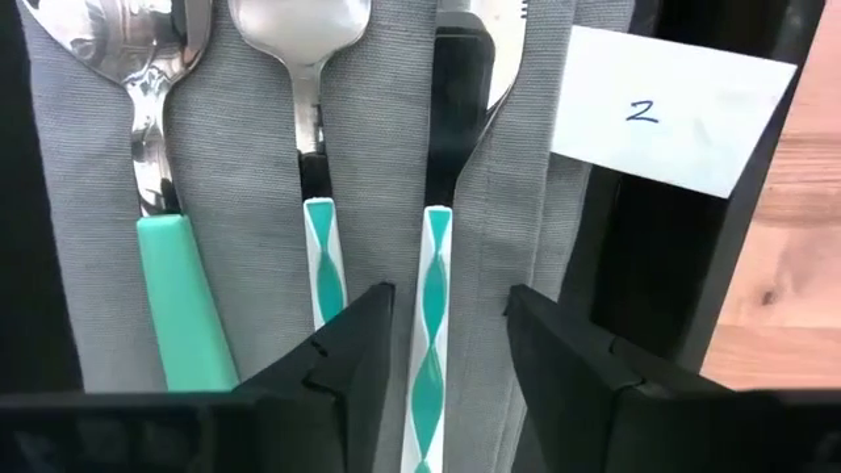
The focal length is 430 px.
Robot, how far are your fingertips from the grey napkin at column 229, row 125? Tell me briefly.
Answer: 7.1 centimetres in a straight line.
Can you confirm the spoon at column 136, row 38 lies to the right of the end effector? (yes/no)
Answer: No.
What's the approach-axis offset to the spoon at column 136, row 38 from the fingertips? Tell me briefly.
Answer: Still 0.6 centimetres.
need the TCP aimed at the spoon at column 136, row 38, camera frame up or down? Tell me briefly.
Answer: It's up.
